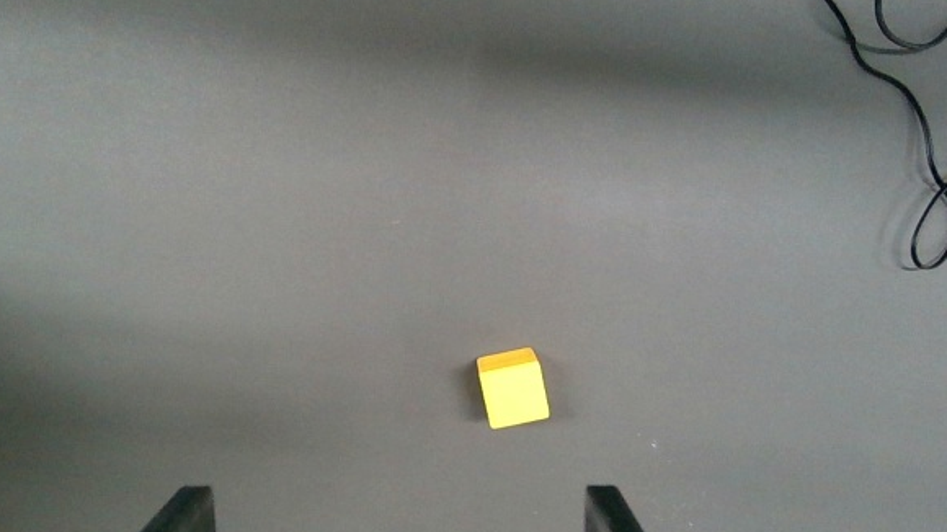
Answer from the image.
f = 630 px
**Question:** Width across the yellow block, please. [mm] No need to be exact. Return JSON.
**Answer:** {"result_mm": 53}

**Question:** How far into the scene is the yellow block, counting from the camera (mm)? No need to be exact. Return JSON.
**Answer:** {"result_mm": 518}

